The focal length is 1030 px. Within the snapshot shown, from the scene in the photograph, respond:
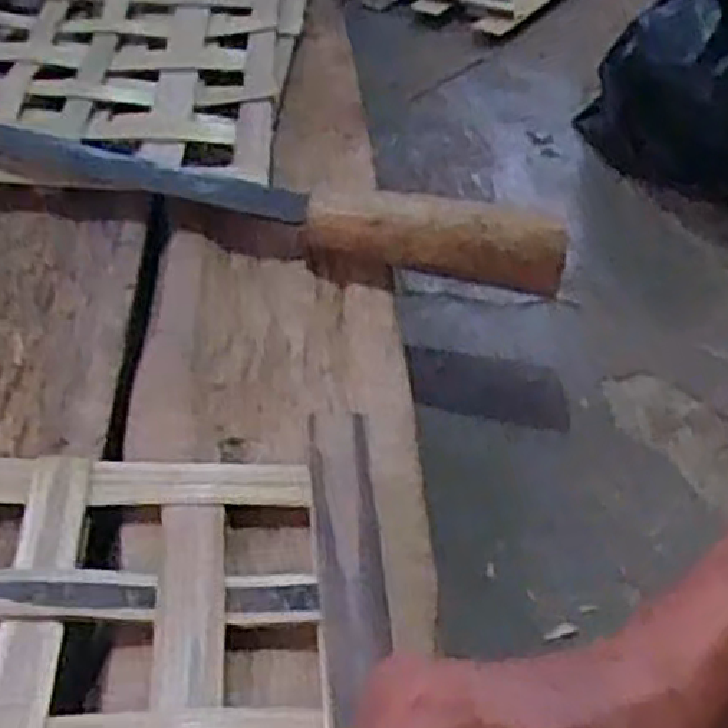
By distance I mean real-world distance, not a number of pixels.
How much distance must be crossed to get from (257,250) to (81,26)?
0.29 meters

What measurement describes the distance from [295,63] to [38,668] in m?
0.48

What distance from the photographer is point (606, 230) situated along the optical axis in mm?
709

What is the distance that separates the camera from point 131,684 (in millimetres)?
331

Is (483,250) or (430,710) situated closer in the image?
(430,710)

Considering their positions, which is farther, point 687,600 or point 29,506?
point 29,506

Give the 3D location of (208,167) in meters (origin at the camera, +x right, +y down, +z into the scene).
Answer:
(-0.085, -0.108, 0.561)

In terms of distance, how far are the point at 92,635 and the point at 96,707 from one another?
2.7 centimetres

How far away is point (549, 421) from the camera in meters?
0.54

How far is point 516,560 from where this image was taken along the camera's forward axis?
0.46m

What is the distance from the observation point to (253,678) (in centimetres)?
33.8

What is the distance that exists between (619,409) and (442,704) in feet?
1.09

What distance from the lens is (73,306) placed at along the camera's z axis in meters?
0.48

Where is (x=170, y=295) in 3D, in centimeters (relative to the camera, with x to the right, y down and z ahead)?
(-9.3, -3.3, 49.3)

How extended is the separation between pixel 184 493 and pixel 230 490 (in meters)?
0.02

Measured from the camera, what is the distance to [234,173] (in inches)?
22.02

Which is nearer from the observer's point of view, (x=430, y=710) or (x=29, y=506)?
(x=430, y=710)

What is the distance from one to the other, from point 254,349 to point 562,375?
18.4 centimetres

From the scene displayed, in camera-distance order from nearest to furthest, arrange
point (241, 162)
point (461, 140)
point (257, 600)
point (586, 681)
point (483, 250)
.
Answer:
point (586, 681)
point (257, 600)
point (483, 250)
point (241, 162)
point (461, 140)

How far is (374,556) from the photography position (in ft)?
1.22

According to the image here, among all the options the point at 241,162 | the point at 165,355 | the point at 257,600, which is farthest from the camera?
the point at 241,162

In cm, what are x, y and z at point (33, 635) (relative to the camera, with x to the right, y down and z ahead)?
(-10.7, 8.8, 33.5)

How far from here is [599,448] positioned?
20.79 inches
